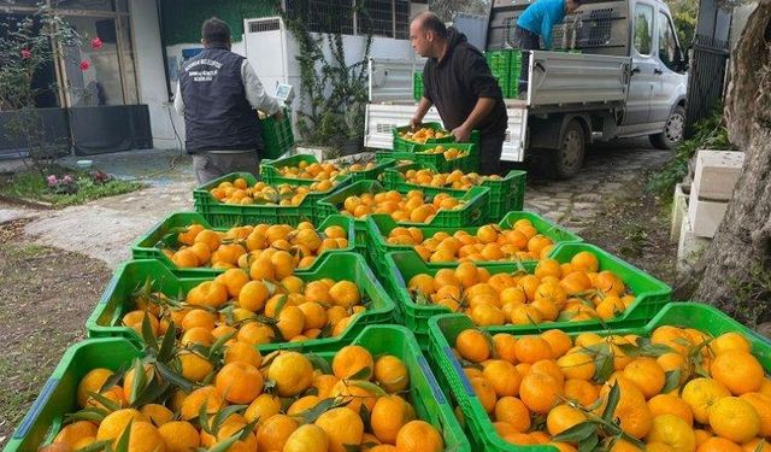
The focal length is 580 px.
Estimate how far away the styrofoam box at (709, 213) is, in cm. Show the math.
Edges: (708, 200), (699, 237)
Actual size ≈ 28.6 cm
Size in pixels = √((708 − 699)² + (237 − 200)²) = 38 px
Distance = focal length × actual size / size in pixels = 580 × 28.6 / 38 = 436.5 cm
